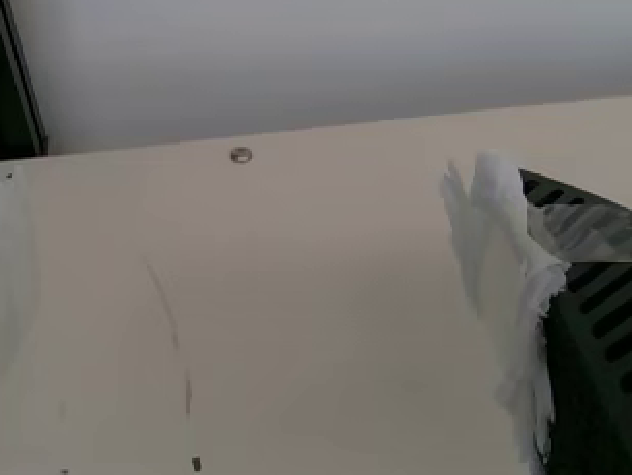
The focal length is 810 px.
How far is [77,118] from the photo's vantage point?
53.6 cm

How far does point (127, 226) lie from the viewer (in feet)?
1.481

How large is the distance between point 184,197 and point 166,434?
148mm

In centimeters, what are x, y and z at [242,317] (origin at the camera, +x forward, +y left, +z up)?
(41.3, 3.7, -4.0)

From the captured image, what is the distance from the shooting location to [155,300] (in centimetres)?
41.8

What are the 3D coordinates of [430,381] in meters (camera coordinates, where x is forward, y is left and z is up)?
(0.392, -0.055, -0.068)

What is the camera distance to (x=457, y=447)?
1.214ft

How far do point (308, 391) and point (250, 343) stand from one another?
3.9cm

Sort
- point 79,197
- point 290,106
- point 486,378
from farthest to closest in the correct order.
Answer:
point 290,106 > point 79,197 > point 486,378

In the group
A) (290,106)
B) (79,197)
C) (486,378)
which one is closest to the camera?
(486,378)

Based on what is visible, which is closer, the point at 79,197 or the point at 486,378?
the point at 486,378

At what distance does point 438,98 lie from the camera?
564 millimetres

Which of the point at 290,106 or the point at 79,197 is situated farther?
the point at 290,106

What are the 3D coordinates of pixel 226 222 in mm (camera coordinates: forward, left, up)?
(455, 51, 9)

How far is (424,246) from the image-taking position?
44.8 centimetres

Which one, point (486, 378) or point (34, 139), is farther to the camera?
point (34, 139)

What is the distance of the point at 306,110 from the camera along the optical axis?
0.555 m

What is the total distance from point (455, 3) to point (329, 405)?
27.9cm

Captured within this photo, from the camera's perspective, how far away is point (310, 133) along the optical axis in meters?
0.507

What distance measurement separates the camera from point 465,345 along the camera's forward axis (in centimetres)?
40.6

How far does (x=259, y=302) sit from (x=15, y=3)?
236mm

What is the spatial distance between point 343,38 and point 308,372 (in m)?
0.235

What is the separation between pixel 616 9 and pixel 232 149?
27.6 cm
